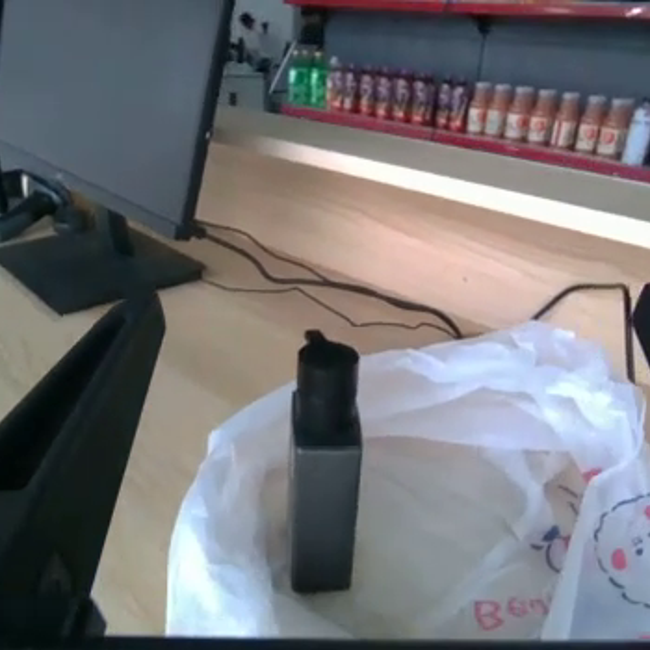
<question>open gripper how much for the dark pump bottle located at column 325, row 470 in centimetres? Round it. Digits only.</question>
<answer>3</answer>
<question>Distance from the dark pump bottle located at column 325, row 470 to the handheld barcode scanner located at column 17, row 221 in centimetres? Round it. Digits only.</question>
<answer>68</answer>
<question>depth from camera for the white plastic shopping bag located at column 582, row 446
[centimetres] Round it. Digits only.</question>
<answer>39</answer>
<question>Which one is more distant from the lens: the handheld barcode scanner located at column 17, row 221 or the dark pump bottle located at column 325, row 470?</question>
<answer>handheld barcode scanner</answer>
